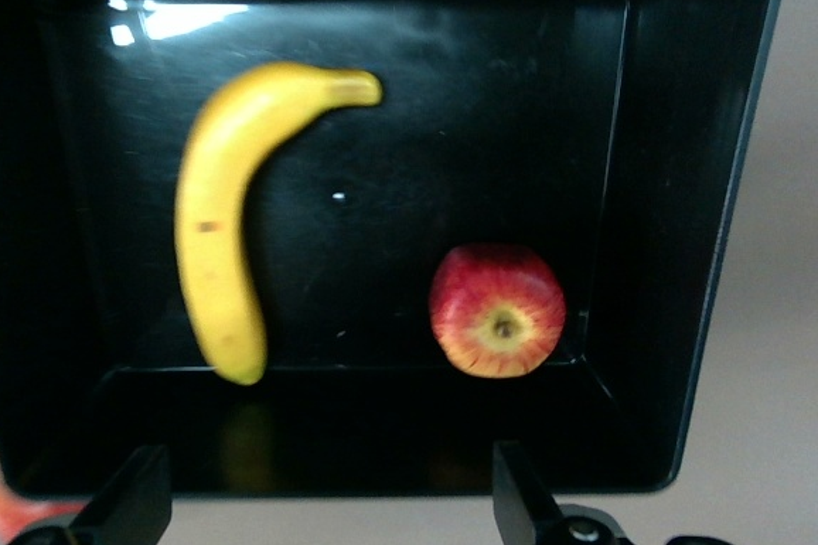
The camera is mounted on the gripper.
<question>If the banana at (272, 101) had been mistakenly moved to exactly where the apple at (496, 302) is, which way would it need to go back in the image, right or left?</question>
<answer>Left.</answer>
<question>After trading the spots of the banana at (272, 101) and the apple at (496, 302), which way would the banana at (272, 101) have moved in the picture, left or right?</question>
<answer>Right.</answer>
